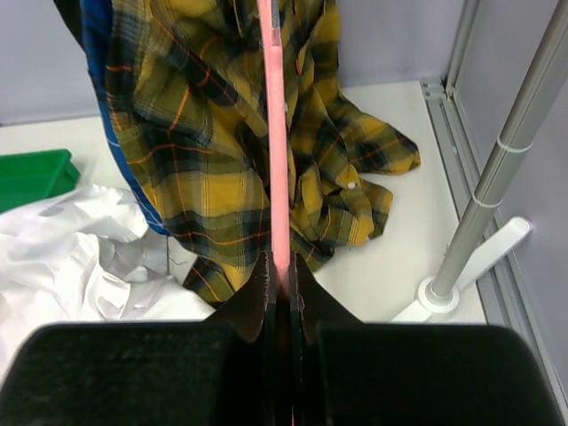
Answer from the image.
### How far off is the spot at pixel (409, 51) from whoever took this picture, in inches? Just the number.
28.9

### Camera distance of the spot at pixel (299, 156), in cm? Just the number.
53.0

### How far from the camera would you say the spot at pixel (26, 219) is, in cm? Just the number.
57.9

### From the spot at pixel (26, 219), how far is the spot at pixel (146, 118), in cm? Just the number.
44.0

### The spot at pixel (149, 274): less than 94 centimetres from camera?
Yes

